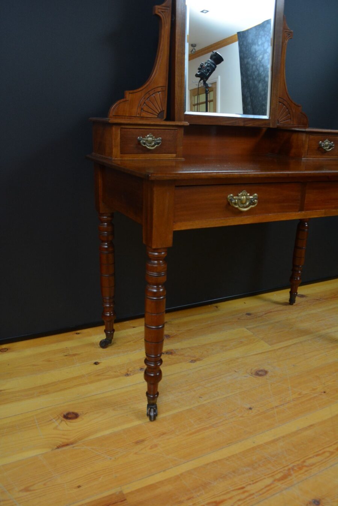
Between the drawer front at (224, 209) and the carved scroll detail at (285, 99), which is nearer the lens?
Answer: The drawer front.
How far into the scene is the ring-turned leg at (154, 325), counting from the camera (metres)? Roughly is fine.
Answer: ~2.1 meters.
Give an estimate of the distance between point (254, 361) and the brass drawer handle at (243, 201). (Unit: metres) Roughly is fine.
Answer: ~0.8 meters.
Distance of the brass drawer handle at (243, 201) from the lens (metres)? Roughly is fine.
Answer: ~2.1 meters.
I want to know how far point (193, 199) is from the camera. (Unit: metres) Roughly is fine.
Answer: ~2.0 meters.
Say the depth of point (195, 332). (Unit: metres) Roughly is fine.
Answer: ~2.8 meters.
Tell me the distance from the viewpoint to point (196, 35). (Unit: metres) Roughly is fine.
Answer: ~2.4 meters.
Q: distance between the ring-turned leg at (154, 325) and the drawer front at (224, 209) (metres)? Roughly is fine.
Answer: ~0.4 meters.
